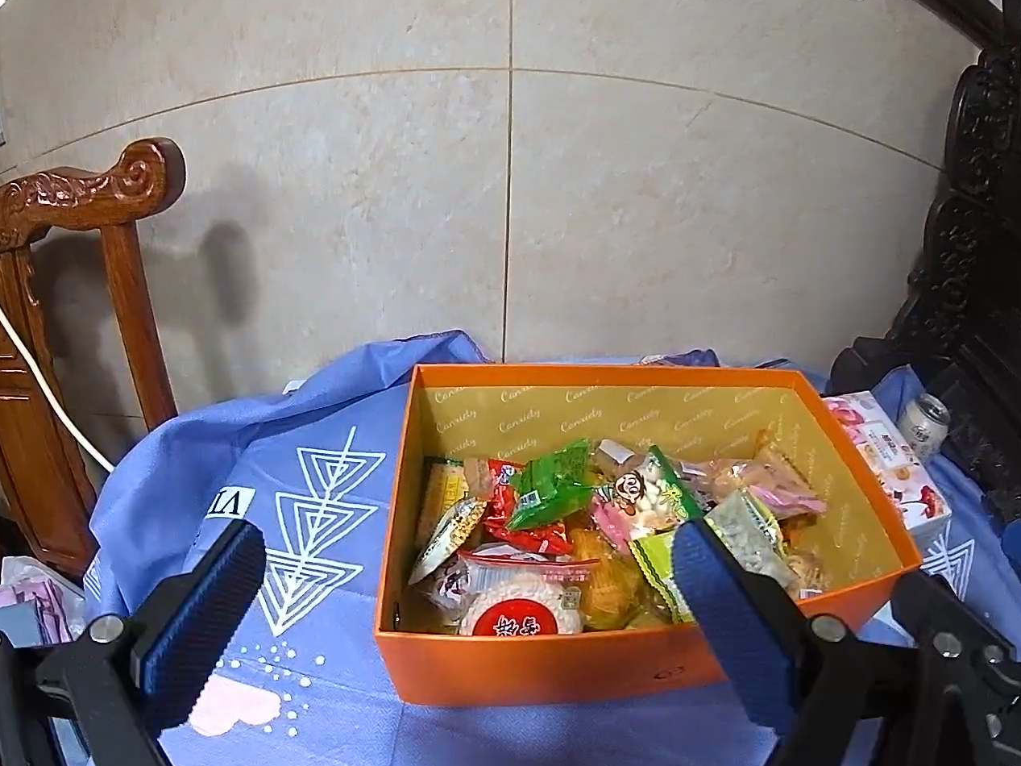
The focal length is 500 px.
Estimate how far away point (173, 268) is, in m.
0.477
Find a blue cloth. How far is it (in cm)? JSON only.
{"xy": [298, 748], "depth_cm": 23.7}
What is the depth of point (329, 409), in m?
0.501
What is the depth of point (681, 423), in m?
0.400
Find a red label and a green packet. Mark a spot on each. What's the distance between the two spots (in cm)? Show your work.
Red label: at (517, 617), depth ≈ 25.7 cm
Green packet: at (554, 486), depth ≈ 29.2 cm
Difference in the image plane ≈ 7.3 cm
Depth difference = 29.2 − 25.7 = 3.5 cm
Straight-line distance = √(difference in the image plane² + depth difference²) = √(7.3² + 3.5²) = 8.1 cm
